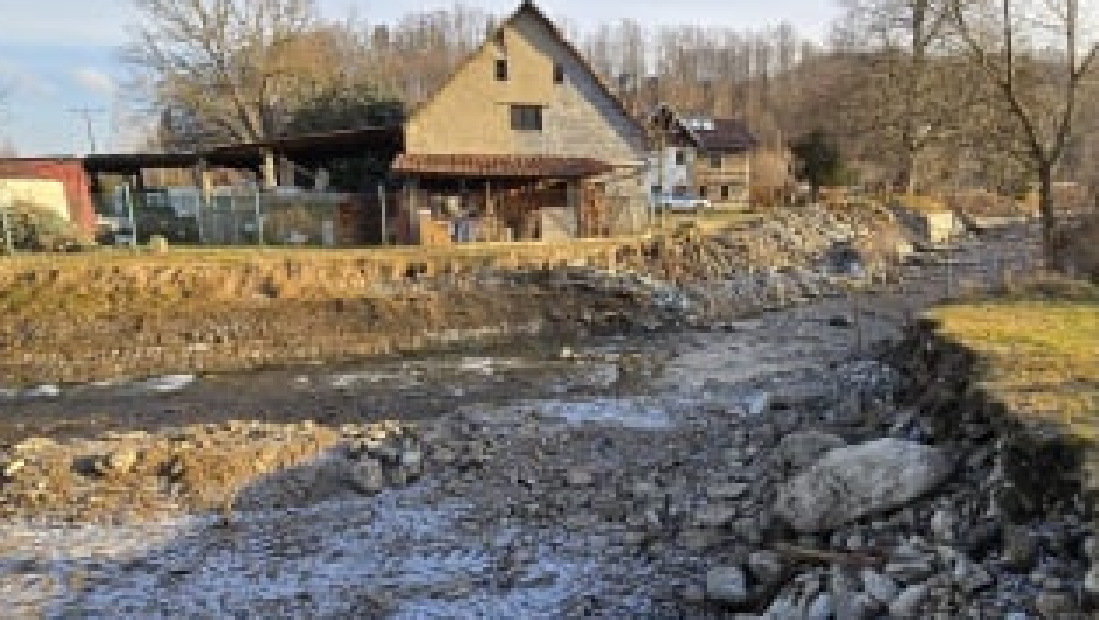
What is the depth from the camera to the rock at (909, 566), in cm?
576.4
